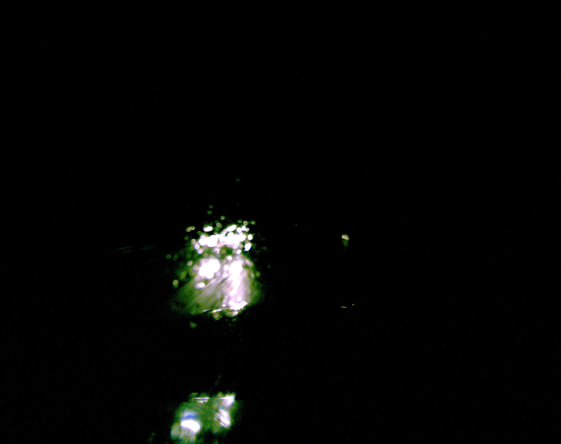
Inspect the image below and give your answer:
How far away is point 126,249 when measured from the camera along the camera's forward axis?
8.13 m

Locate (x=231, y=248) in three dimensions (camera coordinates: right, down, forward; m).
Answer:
(-3.13, 1.64, 12.54)

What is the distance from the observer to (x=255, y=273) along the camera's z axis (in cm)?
641

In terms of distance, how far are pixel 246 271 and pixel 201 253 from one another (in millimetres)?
5075

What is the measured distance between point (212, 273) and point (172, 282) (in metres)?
1.21

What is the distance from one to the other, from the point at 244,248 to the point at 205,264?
4.60 metres

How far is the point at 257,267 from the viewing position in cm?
725

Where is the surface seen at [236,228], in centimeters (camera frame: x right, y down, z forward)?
(-289, 46, 1264)

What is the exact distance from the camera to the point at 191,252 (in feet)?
38.3

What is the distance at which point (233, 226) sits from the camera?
1267 cm

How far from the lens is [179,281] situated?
5793mm

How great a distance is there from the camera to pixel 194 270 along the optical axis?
23.0 feet

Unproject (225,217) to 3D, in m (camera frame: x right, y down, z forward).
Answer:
(-3.55, -0.17, 12.68)

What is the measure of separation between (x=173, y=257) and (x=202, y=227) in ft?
145

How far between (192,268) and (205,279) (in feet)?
6.14

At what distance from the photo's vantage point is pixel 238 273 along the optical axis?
21.3 ft

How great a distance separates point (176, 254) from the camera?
10535 mm
